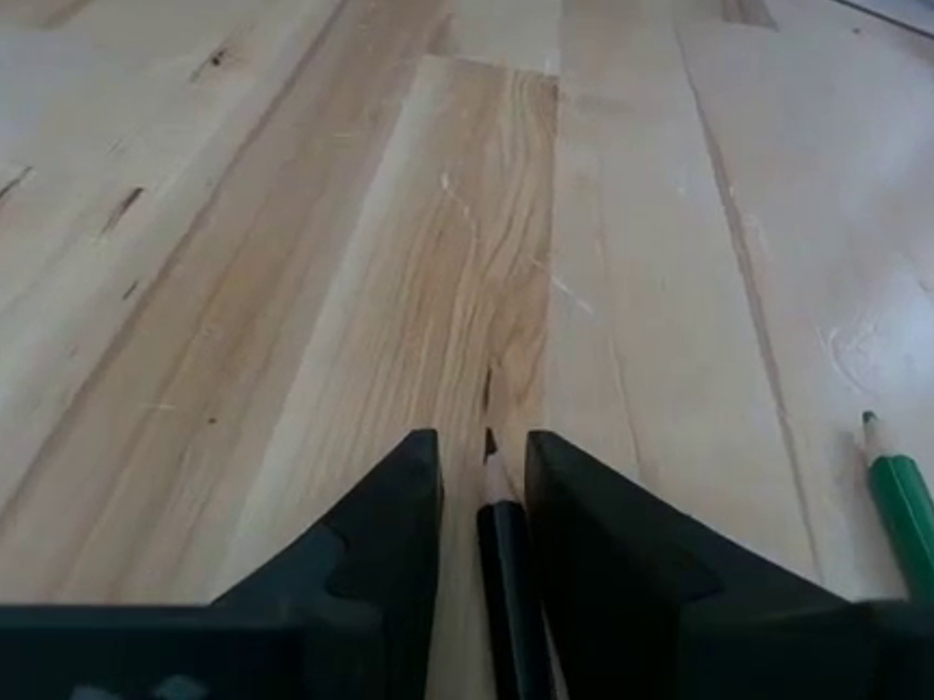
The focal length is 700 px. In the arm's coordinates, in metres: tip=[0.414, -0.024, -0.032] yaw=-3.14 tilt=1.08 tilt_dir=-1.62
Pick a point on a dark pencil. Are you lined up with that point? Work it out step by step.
Dark pencil: pixel (501, 564)
Going straight down, the gripper lands at: (470, 480)
Offset right in the picture ≈ 0.003 m
Offset up in the picture ≈ -0.015 m
Picture right, in the arm's axes = (cos(yaw), sin(yaw)) = (cos(-3.14), sin(-3.14)) = (-1.000, -0.002)
Picture up, in the arm's axes = (-sin(yaw), cos(yaw)) = (0.002, -1.000)
Move = offset right × picture right + offset up × picture up = 0.003 × (-1.000, -0.002) + (-0.015) × (0.002, -1.000) = (-0.003, 0.015) m
Goal = tip + move = (0.414, -0.024) + (-0.003, 0.015) = (0.411, -0.009) m
Length of the move = √((-0.003)² + 0.015²) = 0.015 m
Lined up (within 0.02 m)? 0.015 < 0.02, so yes
